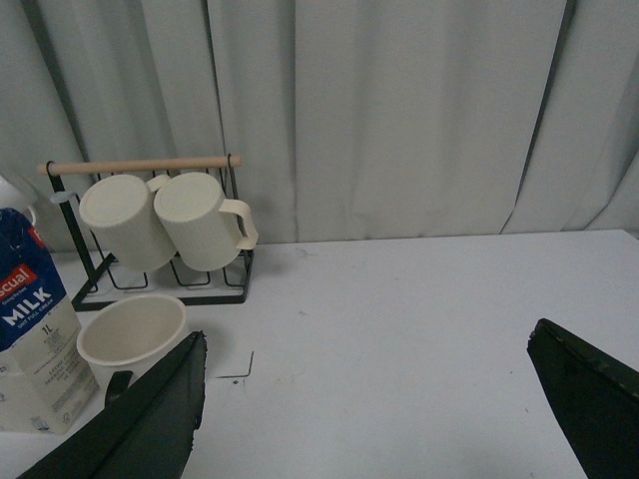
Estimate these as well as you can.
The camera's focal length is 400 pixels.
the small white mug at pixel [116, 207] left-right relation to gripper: left
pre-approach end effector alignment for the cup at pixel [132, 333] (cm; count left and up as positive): 20.2, -21.4
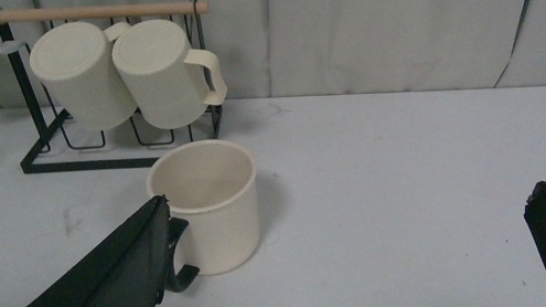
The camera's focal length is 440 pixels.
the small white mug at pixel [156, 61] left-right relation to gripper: left
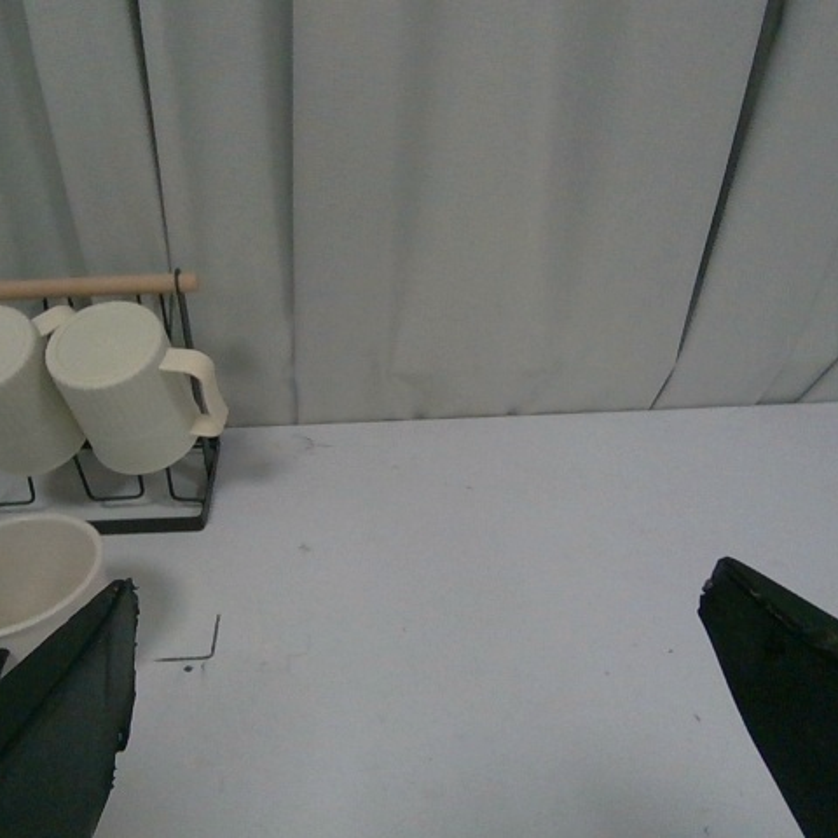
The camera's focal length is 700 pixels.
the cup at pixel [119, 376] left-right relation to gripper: left
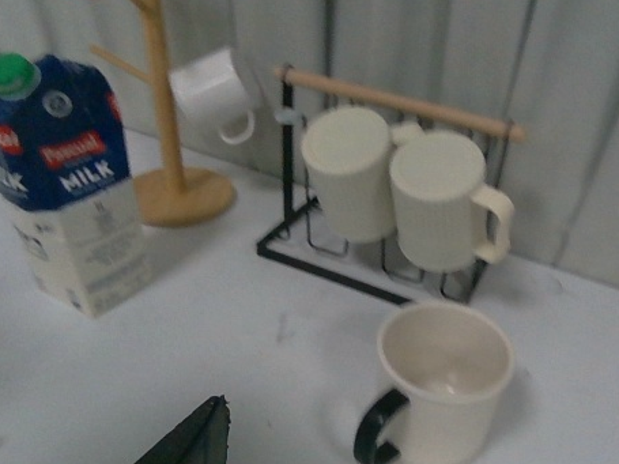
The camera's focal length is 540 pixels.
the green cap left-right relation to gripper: left
